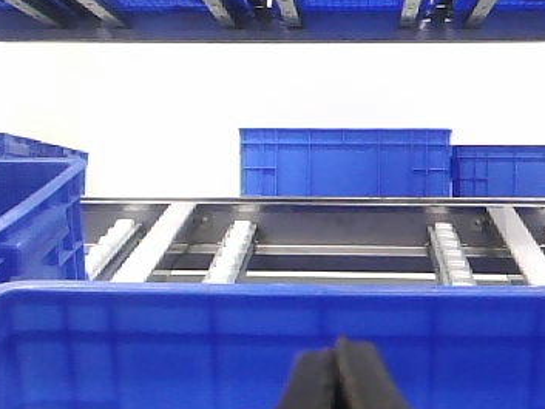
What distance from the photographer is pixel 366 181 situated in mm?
1324

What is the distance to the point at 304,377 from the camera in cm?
10.2

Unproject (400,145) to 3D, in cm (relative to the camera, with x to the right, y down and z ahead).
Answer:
(22.5, -10.3, 131.1)

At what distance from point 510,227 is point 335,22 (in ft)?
3.03

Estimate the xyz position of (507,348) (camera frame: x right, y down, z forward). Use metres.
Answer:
(0.142, 0.087, 0.450)

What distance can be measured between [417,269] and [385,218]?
0.09m

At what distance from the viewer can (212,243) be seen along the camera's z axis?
1095 millimetres

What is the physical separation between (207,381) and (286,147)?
87.7cm

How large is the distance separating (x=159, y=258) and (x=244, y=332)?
449mm

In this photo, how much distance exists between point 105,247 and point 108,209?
0.09 m

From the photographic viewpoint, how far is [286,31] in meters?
1.76

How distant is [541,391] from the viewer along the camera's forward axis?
0.46 meters

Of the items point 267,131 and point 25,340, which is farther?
point 267,131

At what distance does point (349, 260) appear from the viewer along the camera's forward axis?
43.49 inches

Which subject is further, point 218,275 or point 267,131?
point 267,131

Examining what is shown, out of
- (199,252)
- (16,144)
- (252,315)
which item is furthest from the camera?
(16,144)

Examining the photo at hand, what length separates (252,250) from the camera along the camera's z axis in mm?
1051

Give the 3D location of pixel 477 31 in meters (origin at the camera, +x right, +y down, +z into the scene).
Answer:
(0.463, -0.390, 1.674)

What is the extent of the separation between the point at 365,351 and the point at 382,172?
4.025ft

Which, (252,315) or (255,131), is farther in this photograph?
(255,131)

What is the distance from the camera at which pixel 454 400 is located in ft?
1.53

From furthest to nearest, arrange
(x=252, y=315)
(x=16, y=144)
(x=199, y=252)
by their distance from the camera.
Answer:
(x=16, y=144), (x=199, y=252), (x=252, y=315)

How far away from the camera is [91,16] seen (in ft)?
6.03
